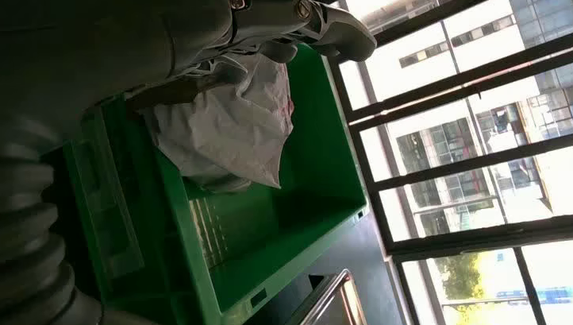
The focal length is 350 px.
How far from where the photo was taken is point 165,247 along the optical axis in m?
0.235

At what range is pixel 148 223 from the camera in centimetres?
23.8

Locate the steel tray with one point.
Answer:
(336, 317)

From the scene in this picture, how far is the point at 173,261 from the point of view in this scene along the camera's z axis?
0.235 metres

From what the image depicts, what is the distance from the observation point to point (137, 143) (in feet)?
0.768

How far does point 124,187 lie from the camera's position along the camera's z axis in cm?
24.0

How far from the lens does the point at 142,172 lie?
0.774 feet

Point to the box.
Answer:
[281, 230]
